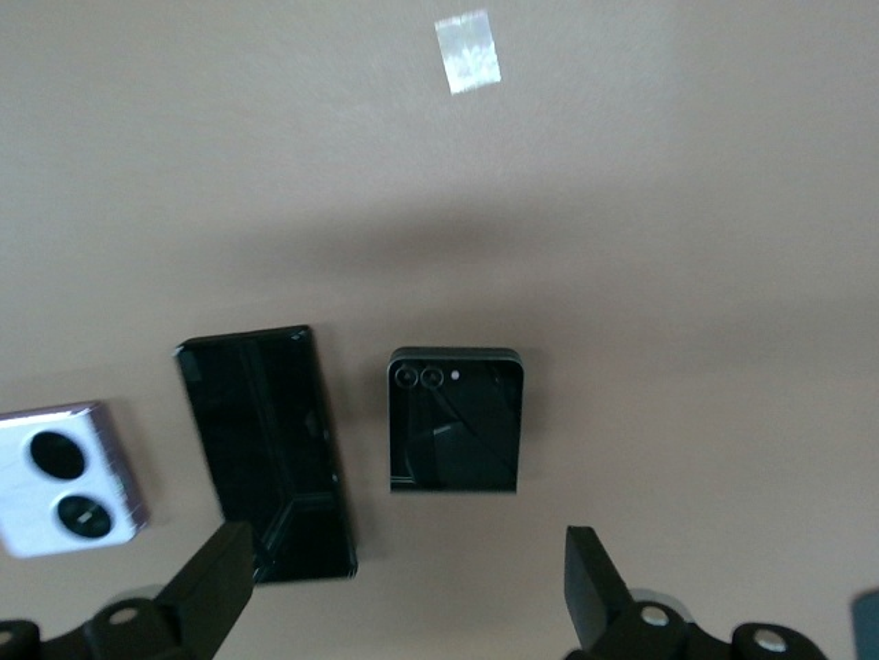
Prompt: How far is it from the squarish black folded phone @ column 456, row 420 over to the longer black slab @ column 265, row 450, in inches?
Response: 4.2 in

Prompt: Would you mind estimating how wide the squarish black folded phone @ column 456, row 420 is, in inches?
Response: 2.7 in

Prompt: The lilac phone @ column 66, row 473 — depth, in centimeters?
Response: 29.1 cm

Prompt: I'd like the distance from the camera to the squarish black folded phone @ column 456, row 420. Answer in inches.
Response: 11.1 in

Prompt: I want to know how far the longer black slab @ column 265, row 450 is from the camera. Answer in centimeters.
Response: 29.4 cm

